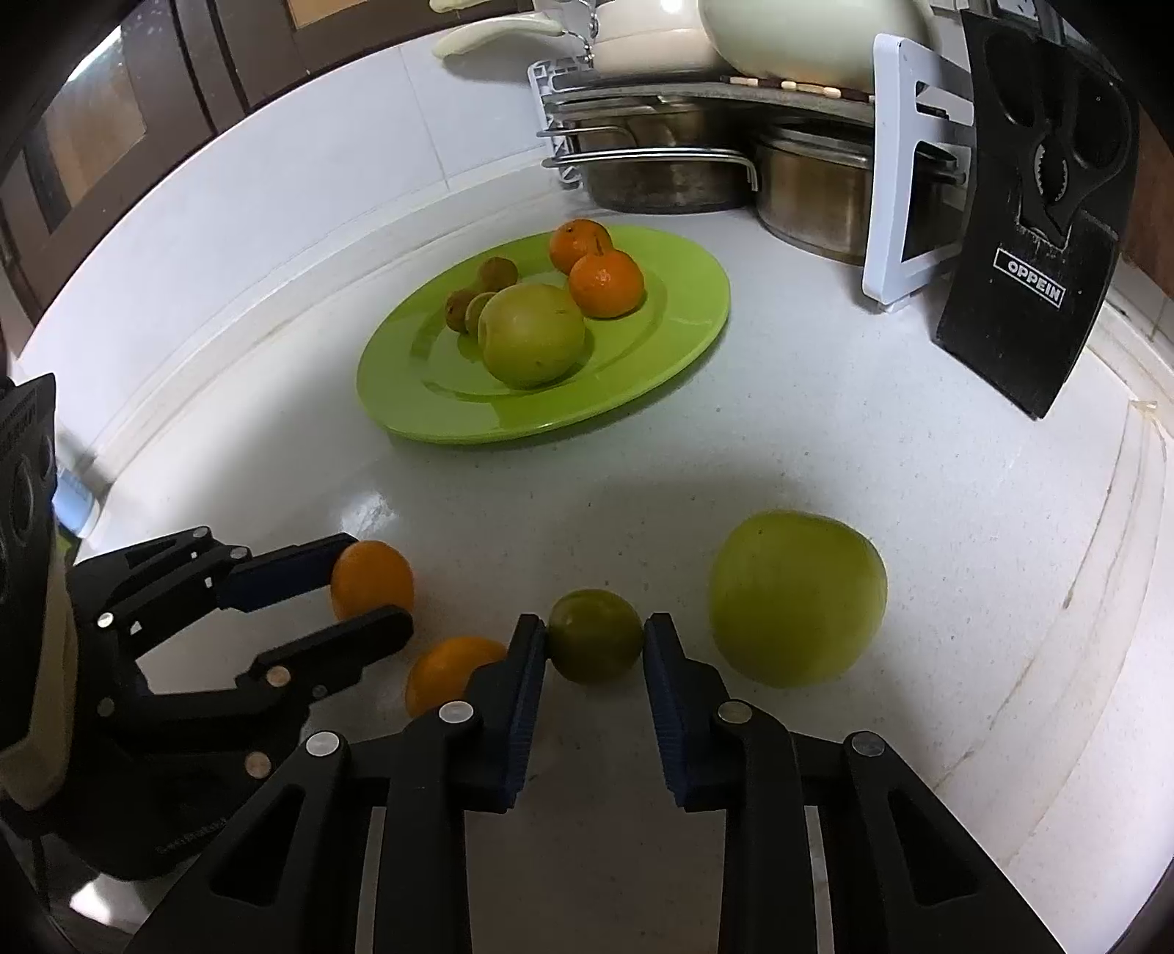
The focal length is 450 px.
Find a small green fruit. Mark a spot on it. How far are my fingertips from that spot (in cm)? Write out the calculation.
Where the fingertips would meet: pixel (598, 627), depth: about 12.9 cm
Small green fruit: pixel (596, 635), depth: about 11.5 cm
Ahead = object depth - fingertip depth = 11.5 - 12.9 = -1.4 cm
Right of the fingertips: about 0.0 cm
Down from the fingertips: about -0.2 cm
Distance = sqrt(ahead^2 + right^2 + down^2) = sqrt((-1.4)^2 + 0.0^2 + (-0.2)^2) = 1.4 cm
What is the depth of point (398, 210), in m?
0.382
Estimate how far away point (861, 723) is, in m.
0.106
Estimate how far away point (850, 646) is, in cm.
9.0
